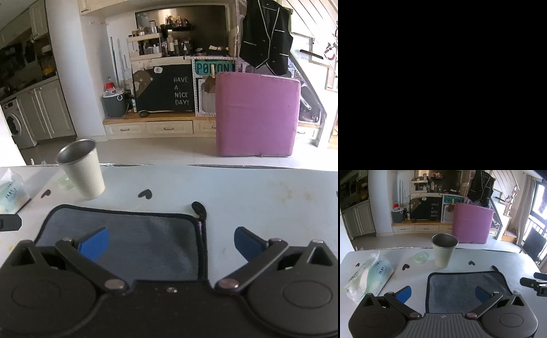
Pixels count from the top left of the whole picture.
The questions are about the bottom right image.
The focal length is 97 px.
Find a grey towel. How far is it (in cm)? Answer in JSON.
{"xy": [464, 286], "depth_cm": 29.7}
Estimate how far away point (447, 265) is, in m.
0.353
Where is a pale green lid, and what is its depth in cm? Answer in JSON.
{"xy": [420, 258], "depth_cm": 36.3}
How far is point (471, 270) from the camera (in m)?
0.357
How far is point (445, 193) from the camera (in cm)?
142.2
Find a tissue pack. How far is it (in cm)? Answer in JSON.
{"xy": [369, 276], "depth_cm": 21.7}
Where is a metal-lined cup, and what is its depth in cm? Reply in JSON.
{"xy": [444, 250], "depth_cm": 27.9}
